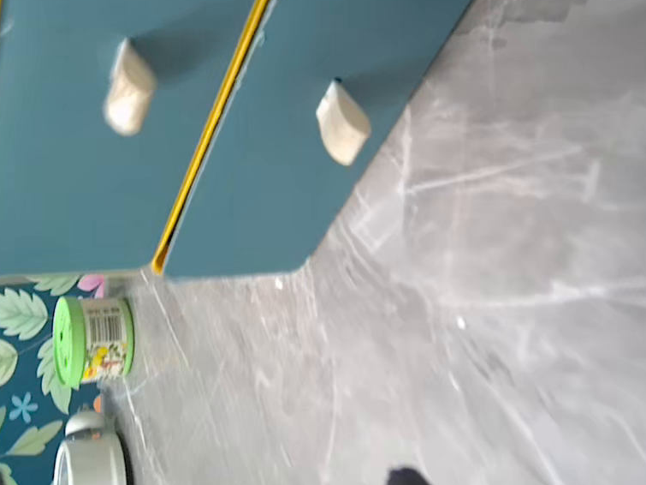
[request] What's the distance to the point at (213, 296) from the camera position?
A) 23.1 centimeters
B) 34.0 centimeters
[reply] B
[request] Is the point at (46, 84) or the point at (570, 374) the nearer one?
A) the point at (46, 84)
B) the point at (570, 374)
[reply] A
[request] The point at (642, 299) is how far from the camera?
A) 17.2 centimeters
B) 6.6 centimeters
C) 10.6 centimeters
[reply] A
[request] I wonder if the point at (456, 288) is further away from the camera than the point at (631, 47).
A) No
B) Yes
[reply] B
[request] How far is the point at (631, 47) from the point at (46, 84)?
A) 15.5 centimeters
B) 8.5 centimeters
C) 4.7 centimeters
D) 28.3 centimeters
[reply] A
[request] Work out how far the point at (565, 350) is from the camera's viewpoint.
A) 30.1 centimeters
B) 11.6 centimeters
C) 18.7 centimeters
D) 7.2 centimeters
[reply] C
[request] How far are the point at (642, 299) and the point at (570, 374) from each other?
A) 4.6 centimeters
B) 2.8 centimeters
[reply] B
